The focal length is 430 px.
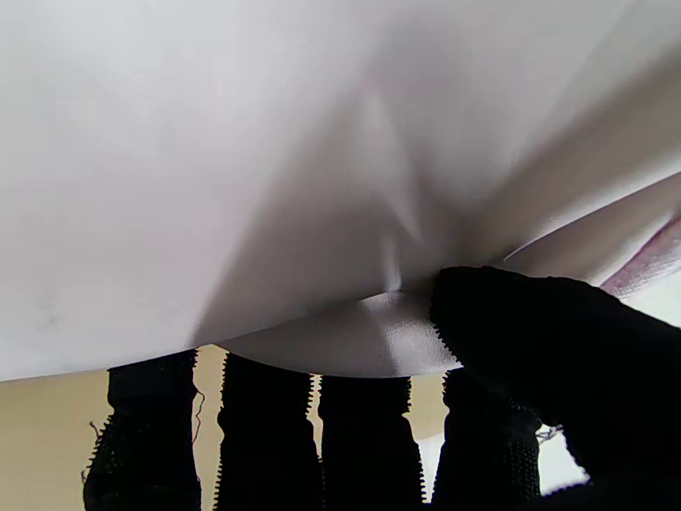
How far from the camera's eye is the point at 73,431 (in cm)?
25.8

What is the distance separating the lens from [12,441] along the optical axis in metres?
0.247

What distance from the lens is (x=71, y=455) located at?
252 mm

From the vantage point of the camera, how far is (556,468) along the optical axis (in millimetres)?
342
